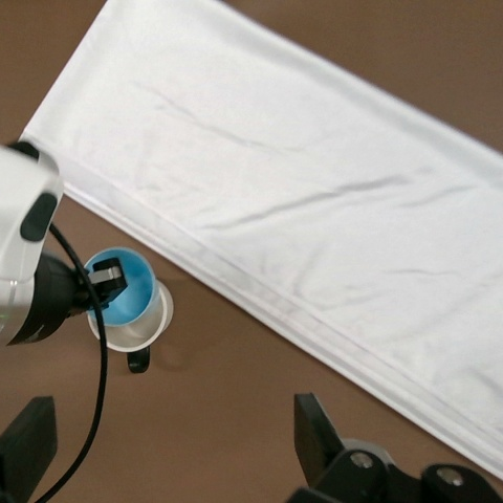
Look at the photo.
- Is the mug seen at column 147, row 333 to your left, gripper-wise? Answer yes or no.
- Yes.
